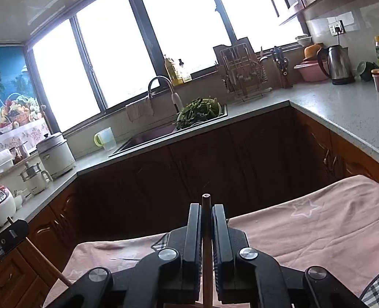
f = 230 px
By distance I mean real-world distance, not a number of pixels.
What's the spatial distance between the spot at (179,224) and the spot at (169,286)?

Approximately 145.5 cm.

Estimate the distance from the camera to the spot at (179,224).

Approximately 145.9 cm.

At what distance from the camera does the spot at (38,164) appear?

Approximately 135.3 cm.

Can you estimate how far the spot at (38,164) is from the spot at (258,292)?

Approximately 170.5 cm.

Is the spot at (258,292) more remote from the camera than the spot at (356,55)? Yes or no?

No.

What distance separates the spot at (217,145) from the camera?

Approximately 123.3 cm.

Along the viewing direction, how far away is the spot at (169,286)?

Approximately 7.0 cm.

